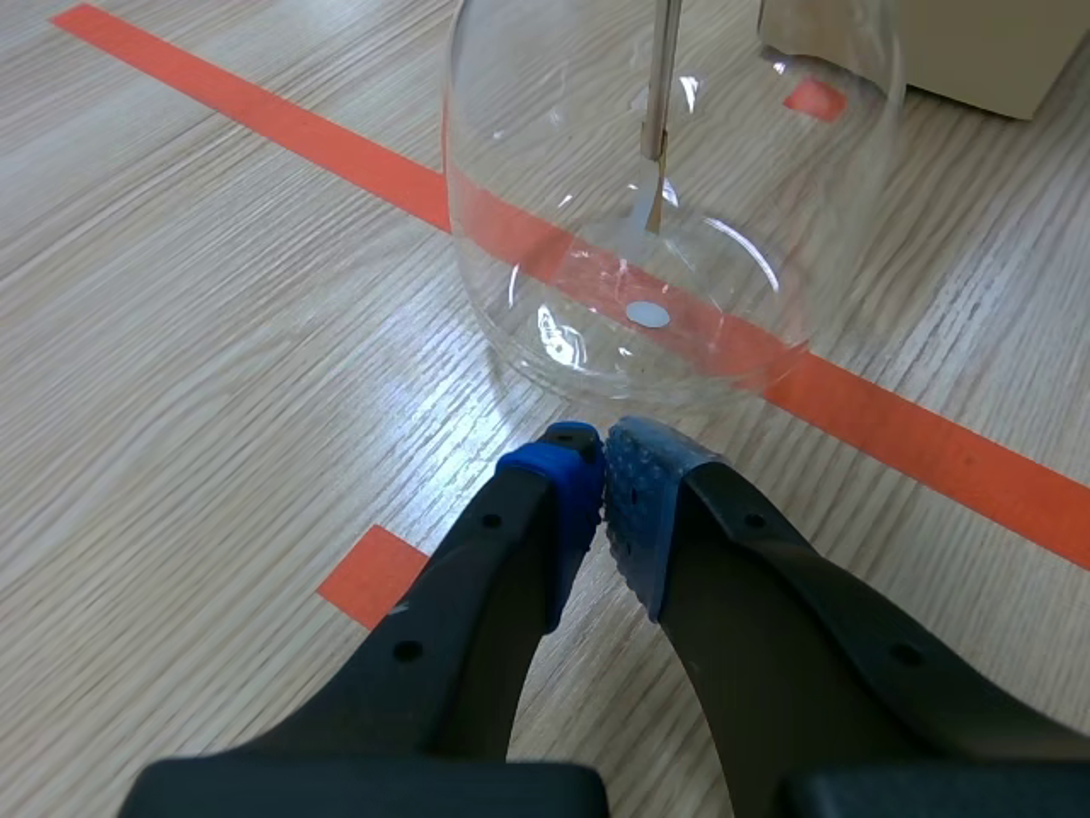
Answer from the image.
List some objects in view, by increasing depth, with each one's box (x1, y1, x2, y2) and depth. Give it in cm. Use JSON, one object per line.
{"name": "red tape", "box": [54, 5, 1090, 567], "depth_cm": 14.8}
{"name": "red tape", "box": [318, 527, 427, 629], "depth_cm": 15.0}
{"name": "clear glass bowl", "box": [445, 0, 904, 404], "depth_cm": 19.3}
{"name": "beige box", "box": [758, 0, 1090, 119], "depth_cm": 20.5}
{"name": "red tape", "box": [783, 77, 846, 123], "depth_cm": 23.1}

